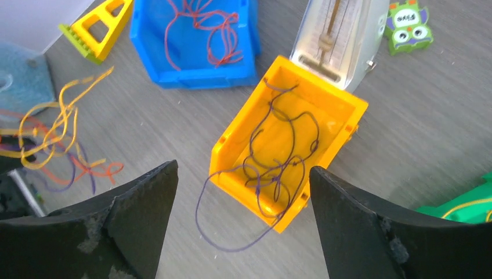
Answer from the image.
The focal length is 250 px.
Which direction of camera yaw, right or left, would bring the orange bin near 337,108 closer to the middle of the image? right
Is the orange bin near 337,108 farther from the left or right edge of the photo? left
